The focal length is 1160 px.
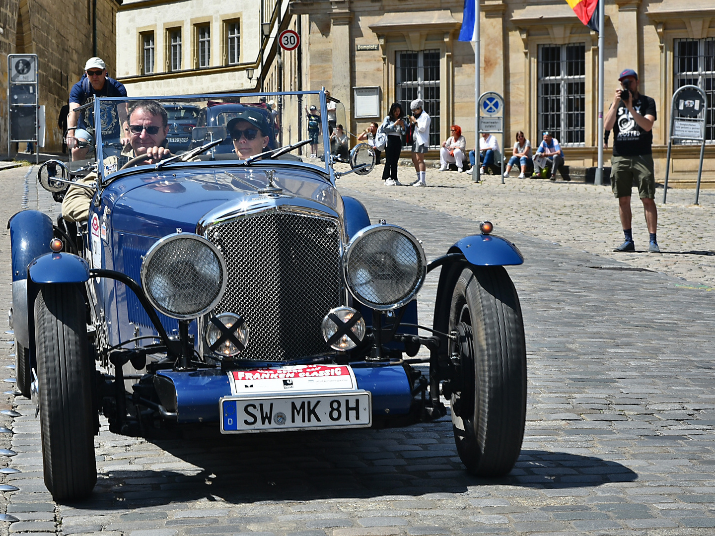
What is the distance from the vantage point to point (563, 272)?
1181cm

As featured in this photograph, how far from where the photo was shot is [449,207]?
1866 centimetres

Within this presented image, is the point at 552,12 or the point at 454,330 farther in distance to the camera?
the point at 552,12

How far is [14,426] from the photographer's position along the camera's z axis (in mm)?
5686

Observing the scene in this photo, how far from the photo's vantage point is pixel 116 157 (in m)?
5.93

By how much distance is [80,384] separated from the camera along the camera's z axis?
4.36 m

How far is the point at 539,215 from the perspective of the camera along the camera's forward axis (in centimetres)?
1814

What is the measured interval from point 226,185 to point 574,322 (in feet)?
14.4

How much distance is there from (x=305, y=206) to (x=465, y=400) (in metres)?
1.04

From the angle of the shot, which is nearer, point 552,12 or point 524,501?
point 524,501

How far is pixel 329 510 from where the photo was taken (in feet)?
14.2

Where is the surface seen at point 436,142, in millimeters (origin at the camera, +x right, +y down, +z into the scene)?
(2183, -3492, 32349)

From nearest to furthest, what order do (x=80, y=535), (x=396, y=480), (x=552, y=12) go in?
(x=80, y=535)
(x=396, y=480)
(x=552, y=12)

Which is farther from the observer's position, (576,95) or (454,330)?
(576,95)

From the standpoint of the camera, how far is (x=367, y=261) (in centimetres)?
471

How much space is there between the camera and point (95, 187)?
6.08 metres

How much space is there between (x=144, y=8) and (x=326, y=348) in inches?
2289

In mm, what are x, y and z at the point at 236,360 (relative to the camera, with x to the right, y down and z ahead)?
(-489, 374, 4700)

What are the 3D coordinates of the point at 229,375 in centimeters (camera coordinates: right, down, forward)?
(-50, 42, 450)

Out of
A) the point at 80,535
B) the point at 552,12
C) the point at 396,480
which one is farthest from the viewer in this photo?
the point at 552,12

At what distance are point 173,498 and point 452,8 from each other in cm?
2877

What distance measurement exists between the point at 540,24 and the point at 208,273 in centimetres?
2822

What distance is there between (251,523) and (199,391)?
1.76ft
